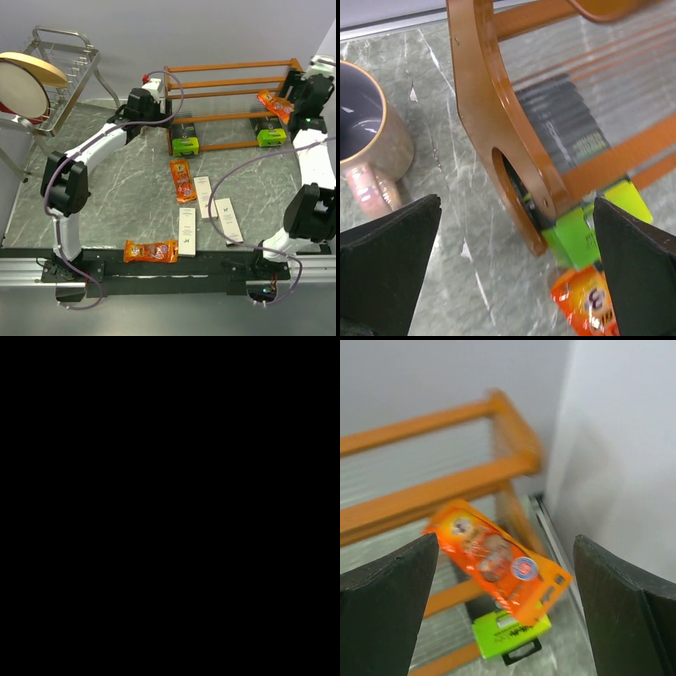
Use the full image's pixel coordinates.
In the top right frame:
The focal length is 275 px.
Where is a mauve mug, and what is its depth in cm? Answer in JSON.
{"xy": [346, 133], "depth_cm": 29.4}
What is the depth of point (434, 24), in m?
0.360
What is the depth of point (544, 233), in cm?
27.8
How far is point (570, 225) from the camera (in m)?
0.256
